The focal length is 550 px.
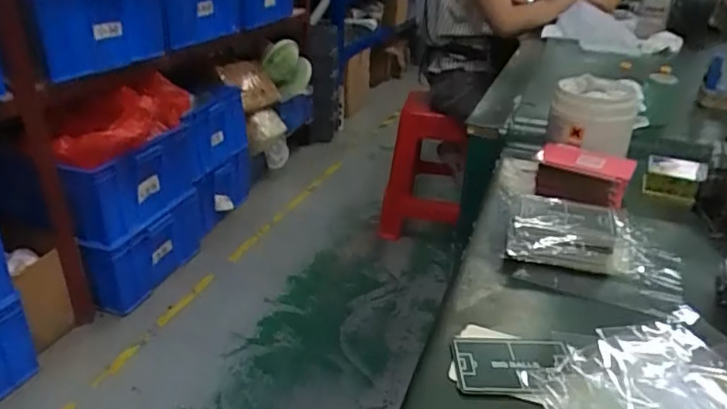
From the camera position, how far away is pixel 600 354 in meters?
0.38

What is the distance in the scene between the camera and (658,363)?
370 mm

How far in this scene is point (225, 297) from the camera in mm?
1747

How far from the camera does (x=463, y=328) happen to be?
0.42 meters

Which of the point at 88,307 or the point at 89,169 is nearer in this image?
the point at 89,169

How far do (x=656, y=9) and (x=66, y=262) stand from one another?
5.280ft

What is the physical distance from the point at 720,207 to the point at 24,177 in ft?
4.69

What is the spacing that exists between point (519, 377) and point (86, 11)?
4.380 ft

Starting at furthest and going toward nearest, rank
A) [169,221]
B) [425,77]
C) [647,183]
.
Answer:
[425,77] → [169,221] → [647,183]

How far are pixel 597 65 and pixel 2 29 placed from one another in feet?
4.05

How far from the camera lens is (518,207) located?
1.734 ft

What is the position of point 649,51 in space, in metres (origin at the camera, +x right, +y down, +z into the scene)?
(0.622, -0.334, 1.208)

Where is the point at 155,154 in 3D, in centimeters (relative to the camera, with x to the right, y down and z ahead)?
(-62.6, -15.0, 166.9)

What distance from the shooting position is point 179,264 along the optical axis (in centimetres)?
181.7

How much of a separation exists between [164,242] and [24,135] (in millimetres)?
532

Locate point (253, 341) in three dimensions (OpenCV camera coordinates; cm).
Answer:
(-30.1, 37.3, 151.0)

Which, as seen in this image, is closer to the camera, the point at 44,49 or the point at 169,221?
the point at 44,49

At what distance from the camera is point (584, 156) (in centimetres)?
60.3

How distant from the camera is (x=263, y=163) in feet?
7.84

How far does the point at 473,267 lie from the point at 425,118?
1.50 m

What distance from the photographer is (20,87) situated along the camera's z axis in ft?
4.00

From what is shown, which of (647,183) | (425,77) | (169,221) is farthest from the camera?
(425,77)

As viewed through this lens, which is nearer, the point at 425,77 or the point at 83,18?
the point at 83,18
